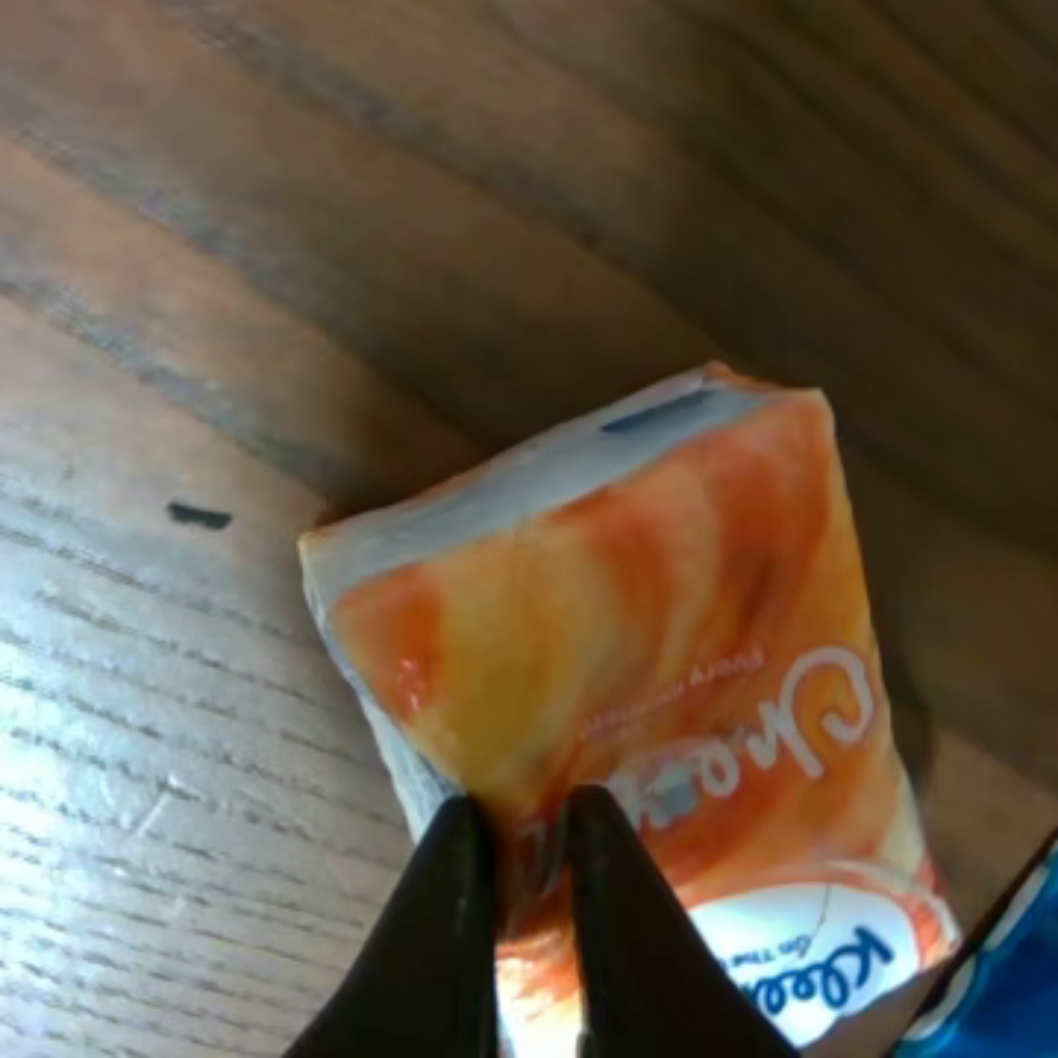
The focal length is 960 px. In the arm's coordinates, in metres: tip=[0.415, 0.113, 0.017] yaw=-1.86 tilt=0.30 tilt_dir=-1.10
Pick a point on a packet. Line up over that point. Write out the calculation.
Packet: at (595, 621)
Where the gripper would land: (503, 875)
Offset right in the image ≈ 0.009 m
Offset up in the image ≈ 0.026 m
Image right, in the arm's axes = (cos(yaw), sin(yaw)) = (cos(-1.86), sin(-1.86)) = (-0.285, -0.958)
Image up, in the arm's axes = (-sin(yaw), cos(yaw)) = (0.958, -0.285)
Move = offset right × image right + offset up × image up = 0.009 × (-0.285, -0.958) + 0.026 × (0.958, -0.285) = (0.022, -0.016) m
Target = tip + move = (0.415, 0.113) + (0.022, -0.016) = (0.437, 0.097) m
Distance to move = √(0.022² + (-0.016)²) = 0.027 m
Lined up before moving (within 0.02 m)? 0.027 ≥ 0.02, so no
